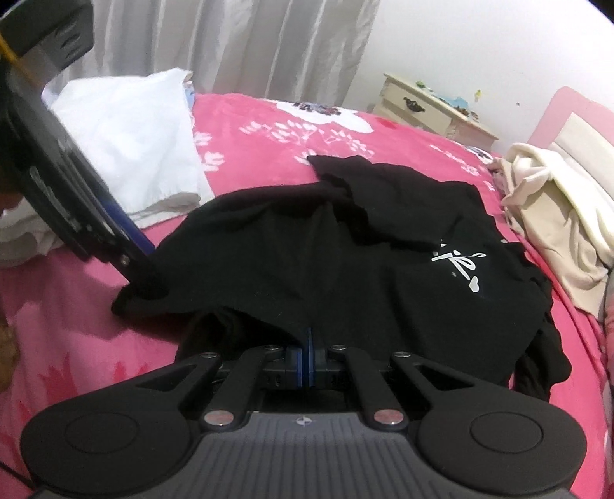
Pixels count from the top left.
### Distance between the spot at x=516, y=168 and the spot at x=122, y=359 please
Answer in inches.
~29.4 inches

### What distance is the spot at x=345, y=337 from the camera at? Answer in inches.
~6.8 inches

### Is the spot at x=217, y=129 set back farther from the camera than the spot at x=335, y=103? (yes/no)
no

### Who's farther from the camera here, the spot at x=192, y=278 or the spot at x=516, y=168?
the spot at x=516, y=168

### ok so the spot at x=157, y=220 and the spot at x=122, y=359, which one is further away from the camera in this shot
the spot at x=157, y=220

